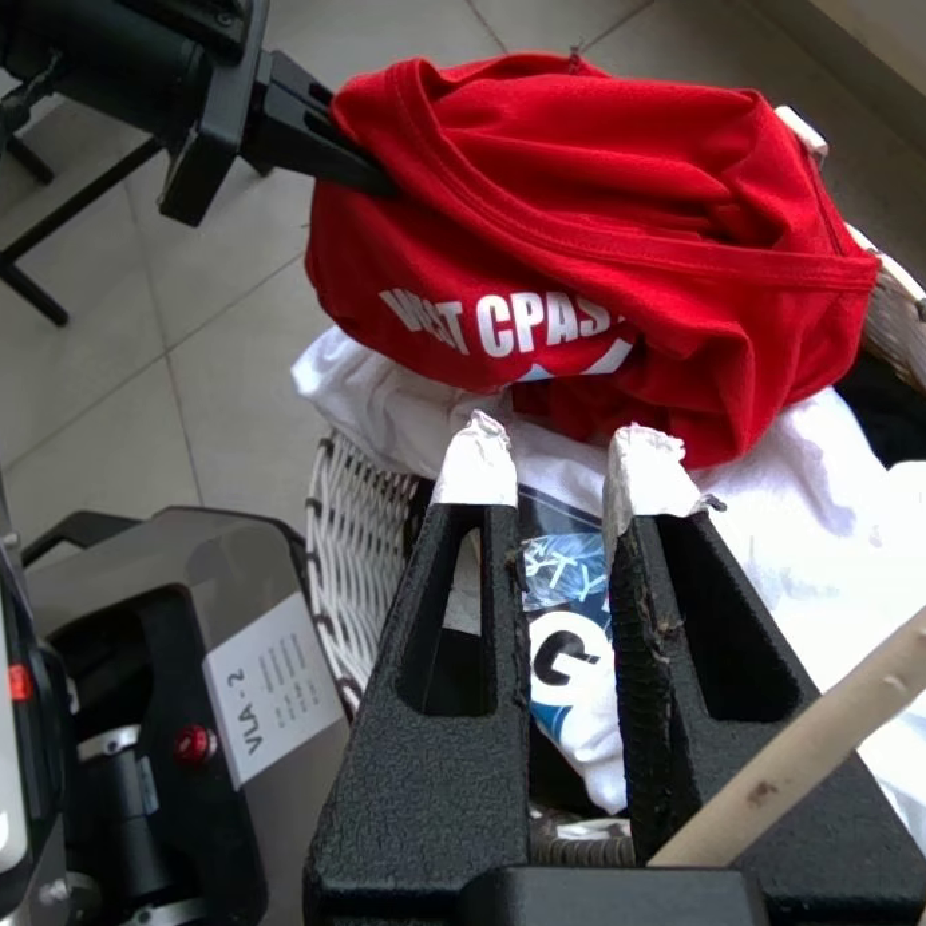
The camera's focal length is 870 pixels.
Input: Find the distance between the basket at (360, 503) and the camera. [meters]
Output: 0.549 meters
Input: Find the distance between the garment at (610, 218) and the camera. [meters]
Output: 0.357 meters
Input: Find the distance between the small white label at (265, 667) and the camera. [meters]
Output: 0.596 meters
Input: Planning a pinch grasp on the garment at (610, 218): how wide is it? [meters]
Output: 0.154 meters
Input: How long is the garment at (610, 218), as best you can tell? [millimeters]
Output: 238 millimeters
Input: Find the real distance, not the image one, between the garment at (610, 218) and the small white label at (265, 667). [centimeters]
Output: 39.3 centimeters
